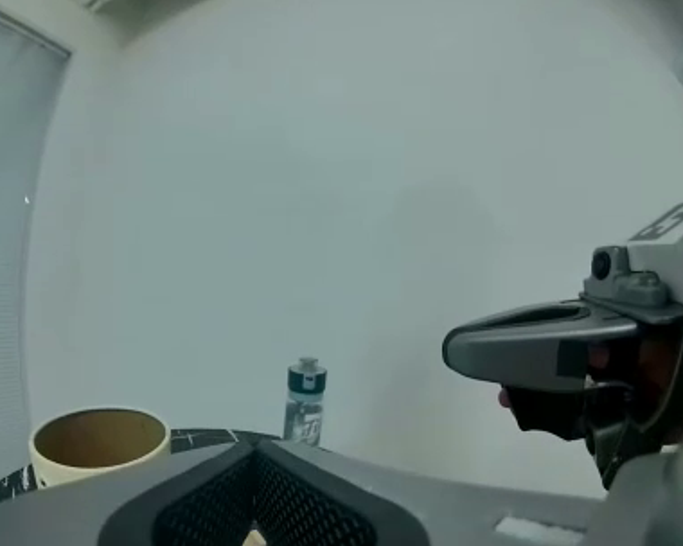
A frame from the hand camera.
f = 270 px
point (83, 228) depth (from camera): 32 inches
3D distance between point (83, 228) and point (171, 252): 21 inches
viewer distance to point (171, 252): 31 inches
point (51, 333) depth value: 29 inches
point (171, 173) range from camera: 33 inches
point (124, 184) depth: 33 inches
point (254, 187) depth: 32 inches
